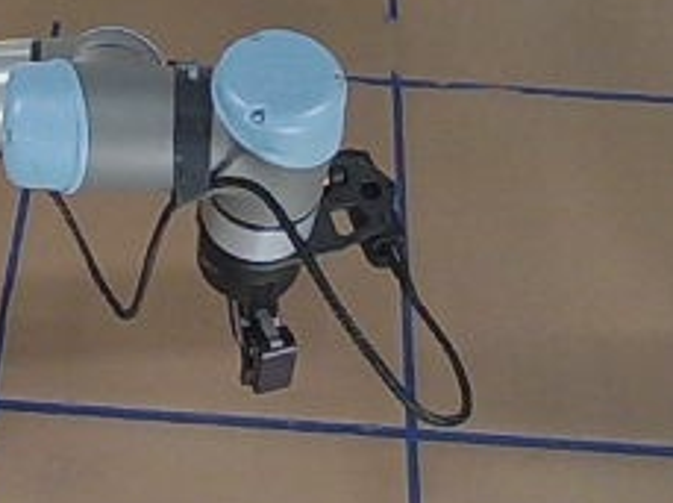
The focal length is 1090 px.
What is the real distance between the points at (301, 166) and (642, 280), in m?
0.642
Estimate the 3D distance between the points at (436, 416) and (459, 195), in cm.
24.4
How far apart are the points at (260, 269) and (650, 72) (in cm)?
74.0
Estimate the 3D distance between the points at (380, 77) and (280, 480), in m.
0.468
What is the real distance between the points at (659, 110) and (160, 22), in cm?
57.8
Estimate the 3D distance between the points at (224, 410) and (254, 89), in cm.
51.8
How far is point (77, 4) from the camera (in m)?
1.305
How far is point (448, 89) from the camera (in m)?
1.233
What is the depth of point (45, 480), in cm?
98.3
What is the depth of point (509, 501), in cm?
97.4
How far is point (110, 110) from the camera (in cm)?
60.4
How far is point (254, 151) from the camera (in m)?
0.601
